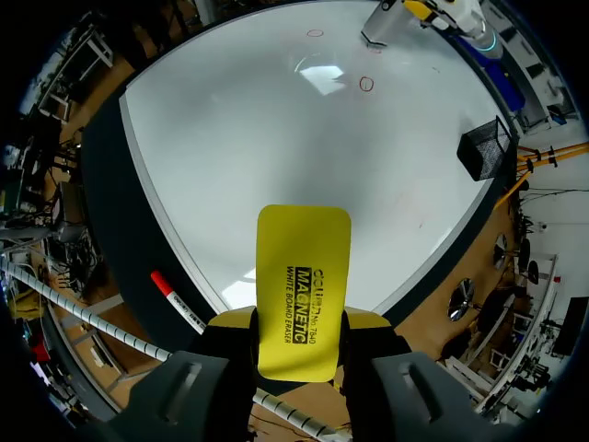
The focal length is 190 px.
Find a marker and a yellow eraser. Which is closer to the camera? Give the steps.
Marker: at (160, 281), depth ≈ 20.0 cm
Yellow eraser: at (304, 239), depth ≈ 9.8 cm
Depths: 9.8 < 20.0
Closer to the camera: yellow eraser
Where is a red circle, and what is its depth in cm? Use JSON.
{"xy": [369, 83], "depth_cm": 22.6}
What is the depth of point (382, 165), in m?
0.23
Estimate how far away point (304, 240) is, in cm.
9.8
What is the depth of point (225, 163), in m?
0.21
